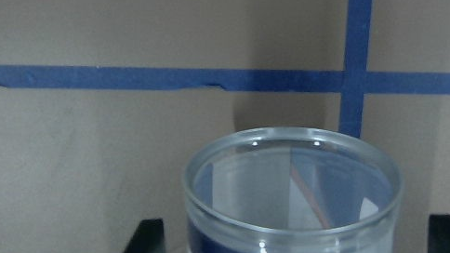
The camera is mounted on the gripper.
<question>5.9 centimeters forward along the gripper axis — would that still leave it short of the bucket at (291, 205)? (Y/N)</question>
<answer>N</answer>
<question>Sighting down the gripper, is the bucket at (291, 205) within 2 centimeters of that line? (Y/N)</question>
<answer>Y</answer>
